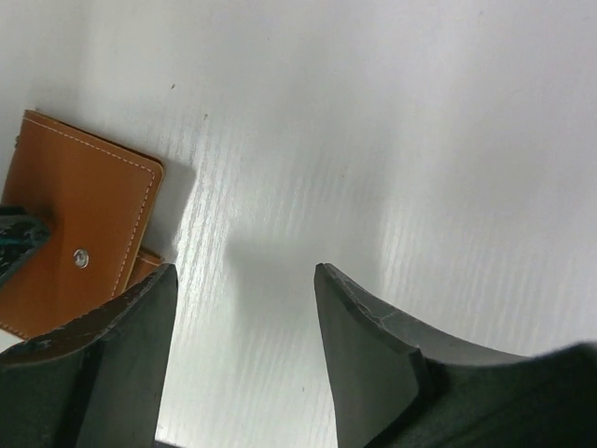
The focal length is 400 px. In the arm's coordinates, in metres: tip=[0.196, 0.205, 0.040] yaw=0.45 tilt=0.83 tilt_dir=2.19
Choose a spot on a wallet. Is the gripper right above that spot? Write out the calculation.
Wallet: pixel (81, 181)
Going straight down, the gripper lands at: (258, 257)
Gap right in the picture ~ -0.080 m
Gap up in the picture ~ 0.034 m
Picture right, in the arm's axes = (cos(yaw), sin(yaw)) = (cos(0.45), sin(0.45)) = (0.900, 0.435)
Picture up, in the arm's axes = (-sin(yaw), cos(yaw)) = (-0.435, 0.900)
Move = gap right * picture right + gap up * picture up = -0.080 * (0.900, 0.435) + 0.034 * (-0.435, 0.900) = (-0.087, -0.004) m
New position = tip + move = (0.196, 0.205) + (-0.087, -0.004) = (0.109, 0.201) m
Distance to move = sqrt((-0.087)**2 + (-0.004)**2) = 0.087 m
Lined up (within 0.02 m)? 0.087 >= 0.02, so no
